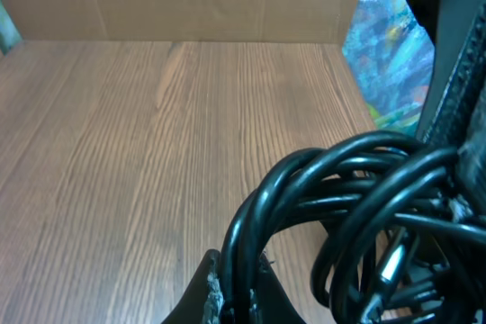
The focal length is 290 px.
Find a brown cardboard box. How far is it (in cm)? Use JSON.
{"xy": [226, 21], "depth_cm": 69.6}
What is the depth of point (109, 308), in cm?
34.6
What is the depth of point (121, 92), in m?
0.599
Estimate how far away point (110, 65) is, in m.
0.657
